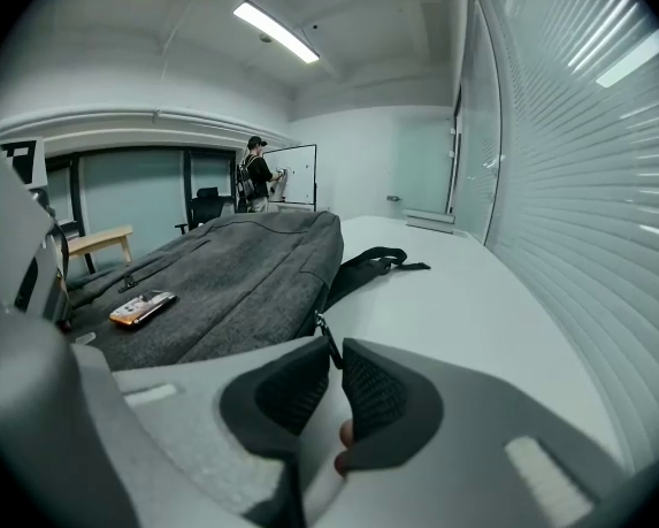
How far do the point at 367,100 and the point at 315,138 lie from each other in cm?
121.1

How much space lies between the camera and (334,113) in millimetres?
2573

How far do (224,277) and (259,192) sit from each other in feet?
8.664

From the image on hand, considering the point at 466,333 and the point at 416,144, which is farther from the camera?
the point at 416,144

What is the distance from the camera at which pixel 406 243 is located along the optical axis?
49.3 cm

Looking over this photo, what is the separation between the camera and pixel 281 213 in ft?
1.010

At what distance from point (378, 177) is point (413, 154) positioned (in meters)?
0.659

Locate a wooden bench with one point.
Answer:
(94, 240)

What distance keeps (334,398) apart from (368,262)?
225mm

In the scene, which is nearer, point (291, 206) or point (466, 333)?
point (466, 333)

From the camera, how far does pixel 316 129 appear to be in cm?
284.2

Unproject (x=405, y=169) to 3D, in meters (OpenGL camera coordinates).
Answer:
(1.174, 1.459, -2.313)

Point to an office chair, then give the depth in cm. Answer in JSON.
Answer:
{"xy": [207, 207], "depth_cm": 228.0}

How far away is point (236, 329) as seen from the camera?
108mm

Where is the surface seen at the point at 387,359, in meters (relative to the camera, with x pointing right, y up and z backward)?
(0.028, -0.047, -0.077)

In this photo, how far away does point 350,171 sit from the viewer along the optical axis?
2787 mm

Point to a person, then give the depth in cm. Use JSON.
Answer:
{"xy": [255, 171], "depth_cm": 214.1}

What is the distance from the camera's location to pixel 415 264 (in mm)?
321

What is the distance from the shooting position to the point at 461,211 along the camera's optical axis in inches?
39.26

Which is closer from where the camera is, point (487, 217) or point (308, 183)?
point (487, 217)
